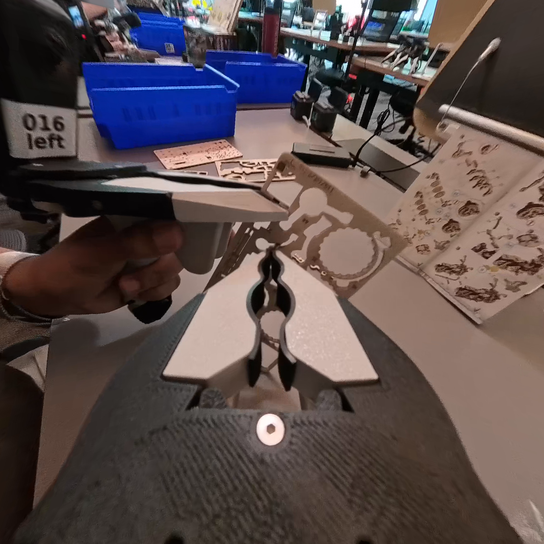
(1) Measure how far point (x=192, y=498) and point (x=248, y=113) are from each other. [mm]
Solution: 846
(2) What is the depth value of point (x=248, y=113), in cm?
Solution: 70.1
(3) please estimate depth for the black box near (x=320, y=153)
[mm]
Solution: 504
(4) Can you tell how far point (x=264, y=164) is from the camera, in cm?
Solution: 48.8
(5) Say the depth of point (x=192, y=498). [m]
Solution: 0.041
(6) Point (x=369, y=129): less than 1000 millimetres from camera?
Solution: nope
